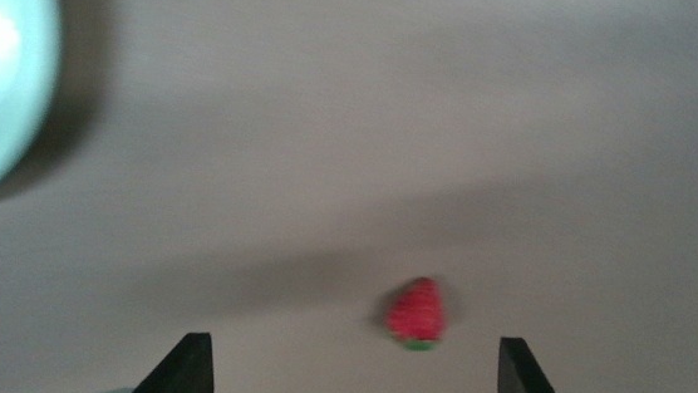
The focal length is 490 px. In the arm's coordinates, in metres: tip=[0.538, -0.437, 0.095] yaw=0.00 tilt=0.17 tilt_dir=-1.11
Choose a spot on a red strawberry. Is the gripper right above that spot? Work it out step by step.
Red strawberry: pixel (414, 319)
Where the gripper would land: (353, 250)
Error right in the picture ~ 0.032 m
Error up in the picture ~ -0.034 m
Picture right, in the arm's axes = (cos(yaw), sin(yaw)) = (cos(0.00), sin(0.00)) = (1.000, 0.000)
Picture up, in the arm's axes = (-sin(yaw), cos(yaw)) = (0.000, 1.000)
Move = error right * picture right + error up * picture up = 0.032 * (1.000, 0.000) + (-0.034) * (0.000, 1.000) = (0.032, -0.034) m
Goal = tip + move = (0.538, -0.437) + (0.032, -0.034) = (0.570, -0.471) m
Length of the move = sqrt(0.032**2 + (-0.034)**2) = 0.047 m
Lined up (within 0.02 m)? 0.047 >= 0.02, so no
